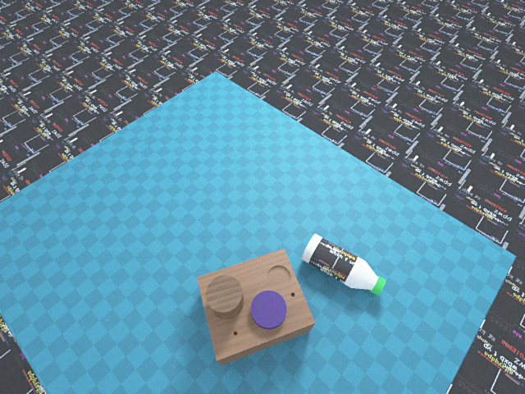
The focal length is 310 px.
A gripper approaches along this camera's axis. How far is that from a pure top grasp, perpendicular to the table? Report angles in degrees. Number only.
33
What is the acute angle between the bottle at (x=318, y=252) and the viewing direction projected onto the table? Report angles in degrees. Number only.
57
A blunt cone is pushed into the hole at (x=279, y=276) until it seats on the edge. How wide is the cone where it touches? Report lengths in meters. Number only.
0.04
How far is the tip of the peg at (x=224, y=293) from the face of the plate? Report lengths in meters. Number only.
0.05
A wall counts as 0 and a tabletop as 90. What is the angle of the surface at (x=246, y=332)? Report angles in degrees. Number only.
90
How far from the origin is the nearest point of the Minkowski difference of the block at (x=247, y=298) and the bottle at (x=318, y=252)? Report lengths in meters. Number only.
0.03
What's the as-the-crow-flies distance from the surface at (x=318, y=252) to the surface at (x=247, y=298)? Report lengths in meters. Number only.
0.15
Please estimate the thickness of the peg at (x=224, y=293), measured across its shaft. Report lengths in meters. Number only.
0.05
